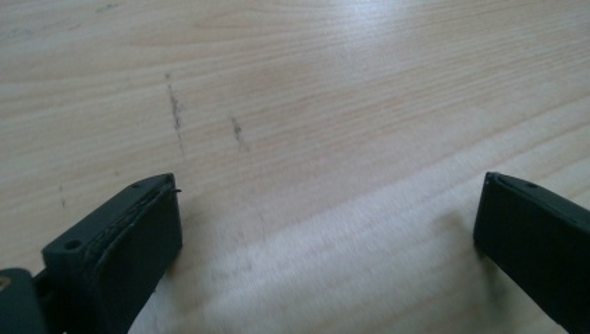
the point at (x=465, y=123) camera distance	11.5 centimetres
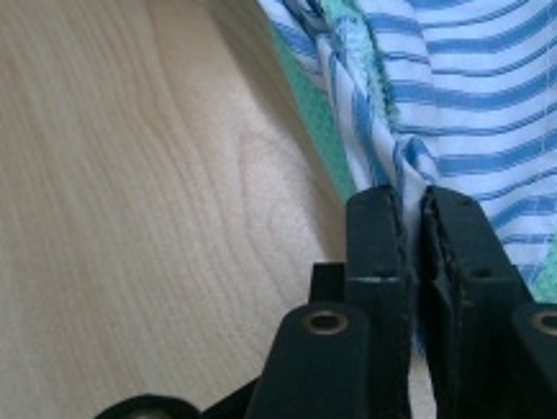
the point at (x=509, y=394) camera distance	7.1 centimetres
